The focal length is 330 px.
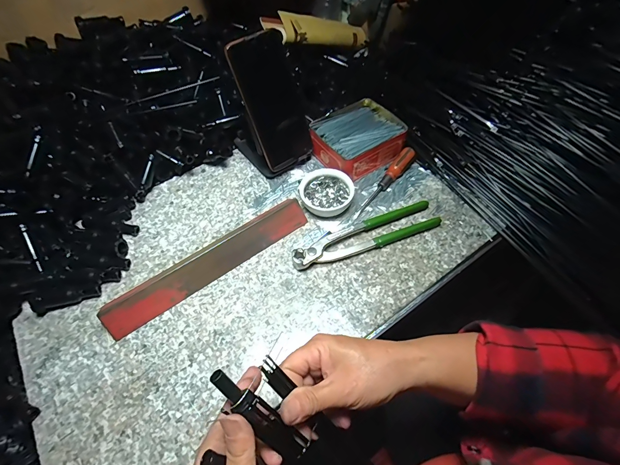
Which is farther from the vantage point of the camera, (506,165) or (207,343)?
(506,165)

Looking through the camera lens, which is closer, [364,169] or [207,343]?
[207,343]

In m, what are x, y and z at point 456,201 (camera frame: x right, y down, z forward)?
(0.206, -0.043, 0.458)

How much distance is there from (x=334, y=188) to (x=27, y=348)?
0.402 m

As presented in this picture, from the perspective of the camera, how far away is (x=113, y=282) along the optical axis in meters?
0.394

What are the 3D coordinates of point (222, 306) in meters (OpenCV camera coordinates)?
(-0.101, 0.085, 0.375)

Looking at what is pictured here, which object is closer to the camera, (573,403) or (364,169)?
(573,403)

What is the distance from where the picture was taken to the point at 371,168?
494mm

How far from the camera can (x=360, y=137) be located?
482 millimetres

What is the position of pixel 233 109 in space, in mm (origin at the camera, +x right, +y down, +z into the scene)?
(-123, -197, 523)

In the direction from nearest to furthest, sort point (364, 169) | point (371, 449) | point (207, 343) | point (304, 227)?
point (207, 343), point (304, 227), point (364, 169), point (371, 449)

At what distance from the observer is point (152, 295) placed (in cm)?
36.6

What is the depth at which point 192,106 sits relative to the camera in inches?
19.50

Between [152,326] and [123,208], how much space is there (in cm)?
18.1

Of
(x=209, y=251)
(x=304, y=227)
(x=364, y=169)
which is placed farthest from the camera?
(x=364, y=169)

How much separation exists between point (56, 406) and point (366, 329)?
0.318m

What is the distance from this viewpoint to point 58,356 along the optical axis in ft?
1.135

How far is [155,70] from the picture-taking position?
1.566 feet

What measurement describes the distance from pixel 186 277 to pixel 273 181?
189mm

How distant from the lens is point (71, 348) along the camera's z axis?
0.351 m

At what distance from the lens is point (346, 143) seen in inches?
18.84

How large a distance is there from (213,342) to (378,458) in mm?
377
